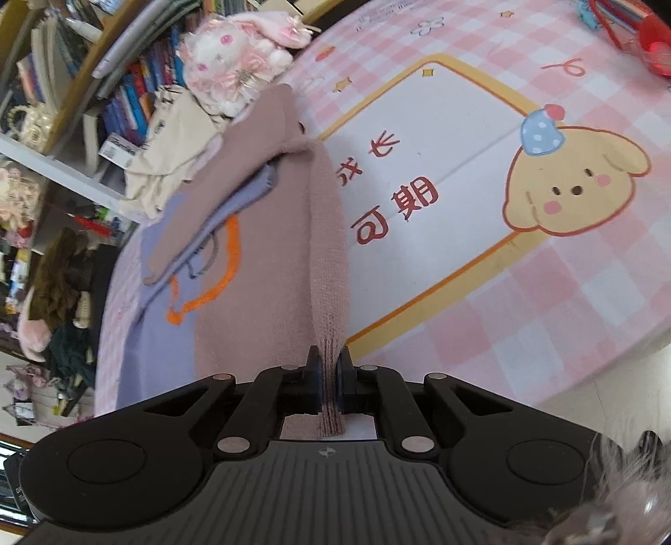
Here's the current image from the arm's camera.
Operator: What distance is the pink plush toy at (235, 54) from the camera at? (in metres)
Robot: Approx. 0.386 m.
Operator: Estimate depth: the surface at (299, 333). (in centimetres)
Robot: Approx. 18.0 cm.
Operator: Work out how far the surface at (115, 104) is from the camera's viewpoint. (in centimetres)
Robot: Approx. 50.6 cm.
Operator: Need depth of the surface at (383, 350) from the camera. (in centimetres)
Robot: Approx. 16.6 cm.
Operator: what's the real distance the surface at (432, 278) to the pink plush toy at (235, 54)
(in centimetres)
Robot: Approx. 46.4 cm.
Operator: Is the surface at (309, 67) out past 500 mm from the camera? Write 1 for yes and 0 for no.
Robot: 0
